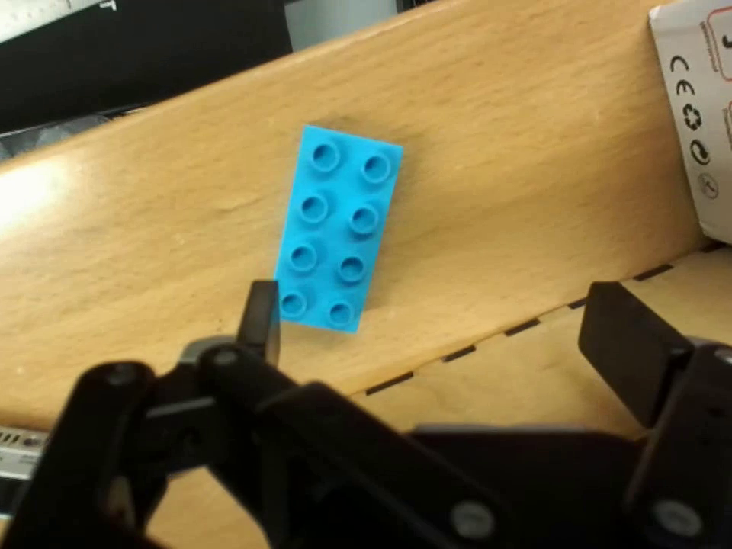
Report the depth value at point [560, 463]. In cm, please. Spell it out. nine centimetres
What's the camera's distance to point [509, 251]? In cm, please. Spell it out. twenty centimetres
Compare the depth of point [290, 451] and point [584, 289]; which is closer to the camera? point [290, 451]
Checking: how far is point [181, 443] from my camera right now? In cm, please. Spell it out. eleven centimetres
